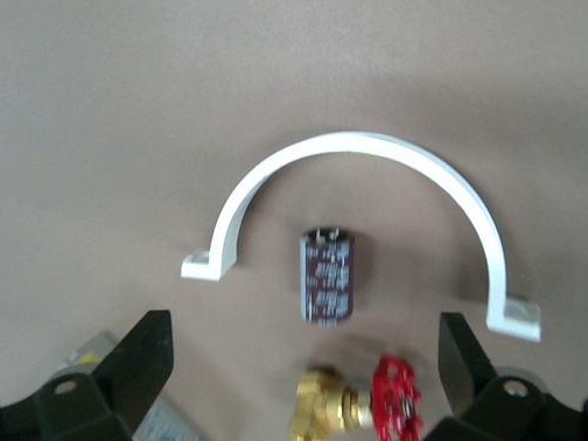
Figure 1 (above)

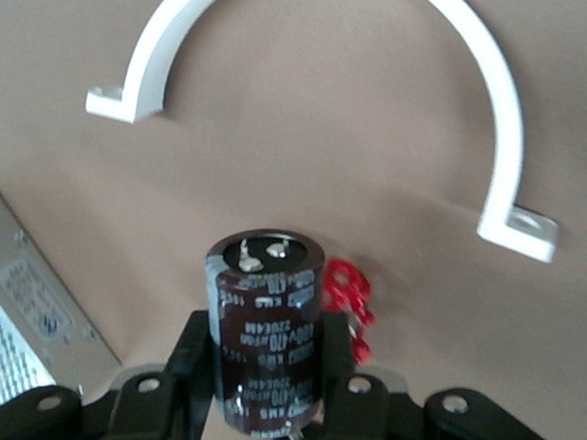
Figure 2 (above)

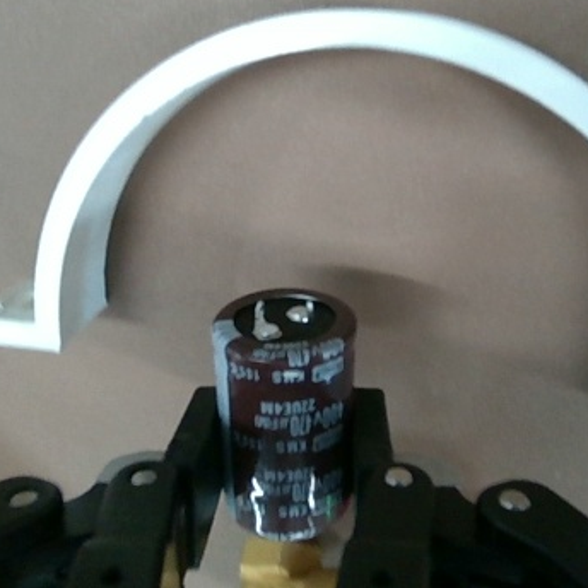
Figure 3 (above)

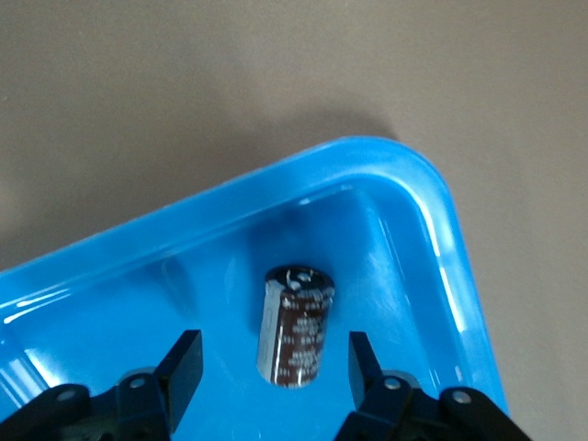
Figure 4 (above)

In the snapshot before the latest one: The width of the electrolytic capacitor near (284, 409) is 2.7 cm.
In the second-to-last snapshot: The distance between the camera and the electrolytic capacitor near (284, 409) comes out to 13.0 cm.
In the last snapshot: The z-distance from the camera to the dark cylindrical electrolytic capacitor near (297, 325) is 14.4 cm.
